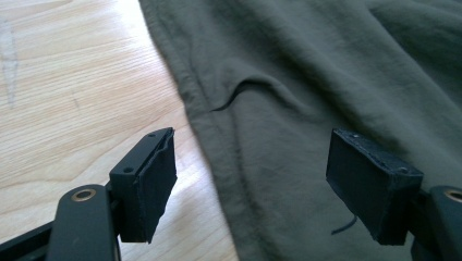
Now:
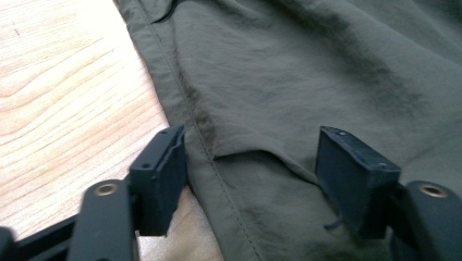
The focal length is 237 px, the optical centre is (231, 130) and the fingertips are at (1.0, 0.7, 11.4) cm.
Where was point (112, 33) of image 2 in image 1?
[168, 113]
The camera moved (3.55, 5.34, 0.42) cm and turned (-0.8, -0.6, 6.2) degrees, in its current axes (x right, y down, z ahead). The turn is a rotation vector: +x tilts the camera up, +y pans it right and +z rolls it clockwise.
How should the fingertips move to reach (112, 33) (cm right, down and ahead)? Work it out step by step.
Same point in image 1: (168, 113)
Lens distortion: small
Corrected for the turn = (168, 113) rotated by (0.8, 0.6, -6.2) degrees = (169, 116)
Parallax in y = 116 - 33 = 83 px
Pixels from centre = 116 - 130 = -14 px
Depth = (focal length × move down - pixels from centre × move ahead) / parallax = (237 × 5.34 - (-14) × 0.42) / 83 = (1265.58 - (-5.88)) / 83 = 1271.46 / 83 = 15.3 cm
Right of the camera = (x - centre x) × depth / focal length = (112 - 231) × 15.3 / 237 = -7.7 cm
Down from the camera = (y - centre y) × depth / focal length = (33 - 130) × 15.3 / 237 = -6.3 cm
From the fingertips = (right, down, depth) - fingertips = (-7.7, -6.3, 15.3) - (1.0, 0.7, 11.4) = (-8.7, -7.0, 3.9) cm
Would closing now pinch that exact spot? no
